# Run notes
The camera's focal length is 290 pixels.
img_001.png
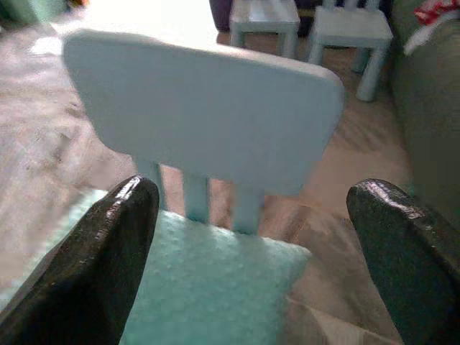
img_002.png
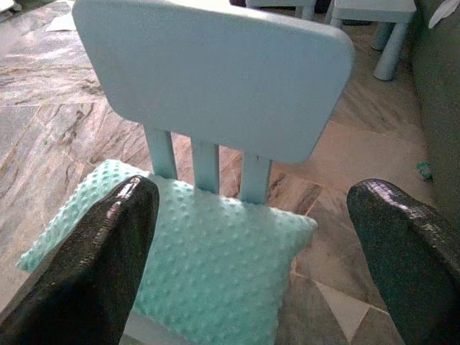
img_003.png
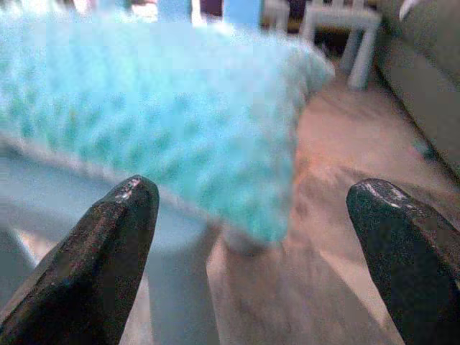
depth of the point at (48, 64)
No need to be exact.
Around 7 inches.
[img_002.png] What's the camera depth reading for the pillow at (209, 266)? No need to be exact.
Around 16 inches.
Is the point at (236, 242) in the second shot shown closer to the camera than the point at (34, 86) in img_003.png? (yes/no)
No.
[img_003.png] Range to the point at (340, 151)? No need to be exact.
Around 33 inches.
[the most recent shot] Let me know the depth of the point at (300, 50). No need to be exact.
Around 11 inches.
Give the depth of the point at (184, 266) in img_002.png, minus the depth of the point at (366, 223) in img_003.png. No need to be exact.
13 inches.
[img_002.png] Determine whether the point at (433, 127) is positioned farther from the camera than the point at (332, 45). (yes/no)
Yes.
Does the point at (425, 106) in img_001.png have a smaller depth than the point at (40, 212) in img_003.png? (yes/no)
No.
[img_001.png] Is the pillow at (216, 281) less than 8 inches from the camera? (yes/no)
No.
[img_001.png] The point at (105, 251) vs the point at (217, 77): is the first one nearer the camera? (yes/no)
Yes.
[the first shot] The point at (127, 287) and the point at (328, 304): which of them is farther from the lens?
The point at (328, 304).
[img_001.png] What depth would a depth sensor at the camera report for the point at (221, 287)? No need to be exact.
Around 16 inches.
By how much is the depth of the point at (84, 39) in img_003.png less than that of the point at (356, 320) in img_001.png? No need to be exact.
21 inches.
